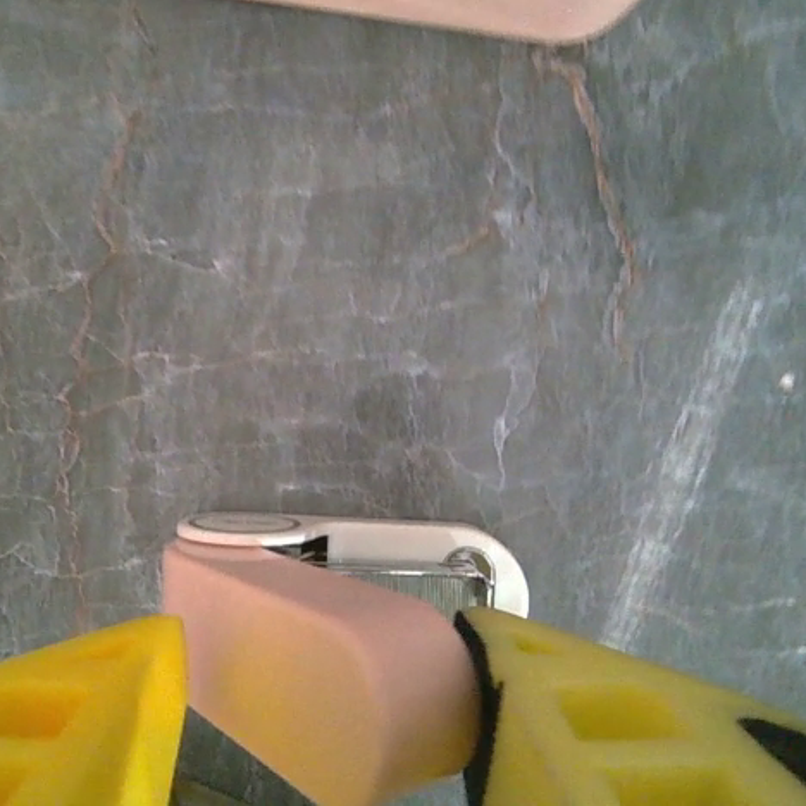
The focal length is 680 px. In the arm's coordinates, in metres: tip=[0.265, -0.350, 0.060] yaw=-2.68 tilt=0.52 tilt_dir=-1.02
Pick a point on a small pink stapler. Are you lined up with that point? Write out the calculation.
Small pink stapler: pixel (317, 669)
Spot straight below the gripper: (317, 645)
Error right in the image: about 0.001 m
Error up in the image: about 0.000 m
Image right, in the arm's axes = (cos(yaw), sin(yaw)) = (cos(-2.68), sin(-2.68)) = (-0.895, -0.445)
Image up, in the arm's axes = (-sin(yaw), cos(yaw)) = (0.445, -0.895)
Move = error right * image right + error up * image up = 0.001 * (-0.895, -0.445) + 0.000 * (0.445, -0.895) = (-0.001, 0.000) m
Goal = tip + move = (0.265, -0.350) + (-0.001, 0.000) = (0.264, -0.350) m
Distance to move = sqrt((-0.001)^2 + 0.000^2) = 0.001 m
Lined up (within 0.02 m)? 0.001 < 0.02, so yes
